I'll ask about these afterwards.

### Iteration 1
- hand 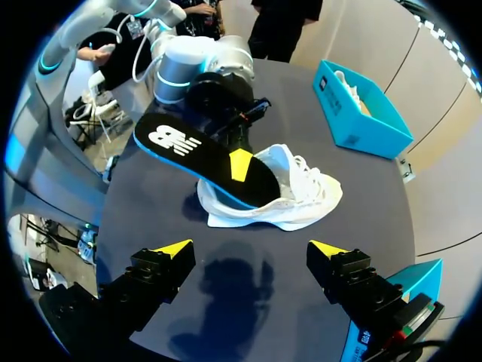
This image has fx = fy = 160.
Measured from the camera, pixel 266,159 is 0.250 meters away.
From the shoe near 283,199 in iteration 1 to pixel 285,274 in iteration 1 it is 0.163 meters.

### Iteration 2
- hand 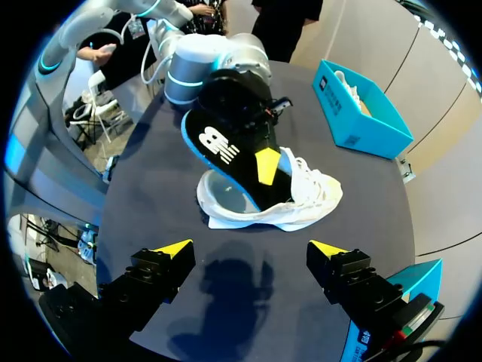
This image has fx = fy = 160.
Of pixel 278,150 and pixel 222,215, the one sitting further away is pixel 222,215.

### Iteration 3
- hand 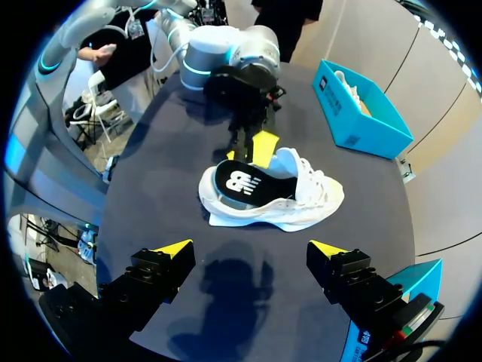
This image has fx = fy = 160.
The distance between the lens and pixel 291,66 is 0.638 meters.

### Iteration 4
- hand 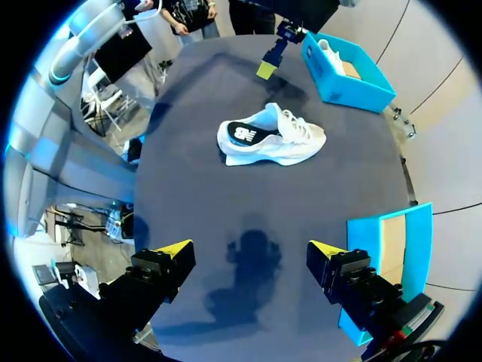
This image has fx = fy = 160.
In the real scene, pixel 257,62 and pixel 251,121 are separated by 0.410 meters, point to point.
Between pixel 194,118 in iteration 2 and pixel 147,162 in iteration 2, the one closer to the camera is pixel 194,118 in iteration 2.
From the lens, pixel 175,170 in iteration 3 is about 0.343 meters away.
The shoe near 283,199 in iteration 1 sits 0.221 meters from the camera.
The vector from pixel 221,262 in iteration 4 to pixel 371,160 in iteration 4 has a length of 0.563 meters.
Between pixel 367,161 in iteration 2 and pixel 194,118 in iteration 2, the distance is 0.509 meters.
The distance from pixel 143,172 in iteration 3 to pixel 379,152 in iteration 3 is 0.725 meters.
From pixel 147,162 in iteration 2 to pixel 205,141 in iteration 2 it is 0.296 meters.
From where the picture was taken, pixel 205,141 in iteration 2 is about 0.153 meters away.
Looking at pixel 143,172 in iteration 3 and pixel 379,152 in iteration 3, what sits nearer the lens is pixel 143,172 in iteration 3.
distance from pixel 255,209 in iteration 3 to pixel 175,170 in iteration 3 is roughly 0.228 meters
